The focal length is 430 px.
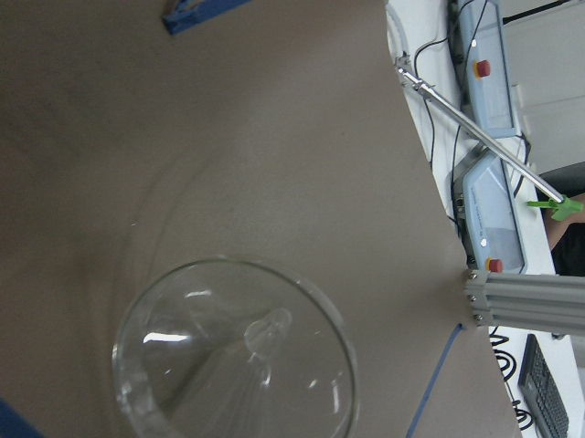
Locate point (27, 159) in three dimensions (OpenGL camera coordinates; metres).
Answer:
(-0.112, 0.026, -0.180)

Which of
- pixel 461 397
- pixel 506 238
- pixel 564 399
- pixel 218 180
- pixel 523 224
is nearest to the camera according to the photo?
pixel 218 180

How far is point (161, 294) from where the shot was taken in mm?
221

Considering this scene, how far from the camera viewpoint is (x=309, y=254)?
12.15 inches

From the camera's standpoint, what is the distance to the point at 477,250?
730mm

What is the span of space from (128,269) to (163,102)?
0.090 m

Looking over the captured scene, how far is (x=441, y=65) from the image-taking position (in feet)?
2.385

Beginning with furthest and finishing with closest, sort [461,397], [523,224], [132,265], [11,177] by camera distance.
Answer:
[523,224] → [461,397] → [132,265] → [11,177]

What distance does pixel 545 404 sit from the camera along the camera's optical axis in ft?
3.450

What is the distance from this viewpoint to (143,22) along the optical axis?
0.722ft

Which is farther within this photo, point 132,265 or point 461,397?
point 461,397

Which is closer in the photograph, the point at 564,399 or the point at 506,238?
the point at 506,238

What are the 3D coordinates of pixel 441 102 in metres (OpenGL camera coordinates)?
(0.228, 0.183, -0.655)

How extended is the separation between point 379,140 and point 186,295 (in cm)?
23.2

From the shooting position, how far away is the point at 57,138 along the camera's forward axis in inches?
7.42

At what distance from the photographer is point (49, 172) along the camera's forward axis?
0.186 m

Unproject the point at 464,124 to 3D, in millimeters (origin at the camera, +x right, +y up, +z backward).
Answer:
(284, 161, -703)

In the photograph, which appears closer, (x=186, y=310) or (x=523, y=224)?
(x=186, y=310)

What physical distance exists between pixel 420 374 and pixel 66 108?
38.2 cm

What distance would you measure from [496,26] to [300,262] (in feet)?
2.679

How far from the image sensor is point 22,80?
0.179 metres

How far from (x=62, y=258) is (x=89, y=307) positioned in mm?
26

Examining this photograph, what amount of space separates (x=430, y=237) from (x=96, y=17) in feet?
1.169
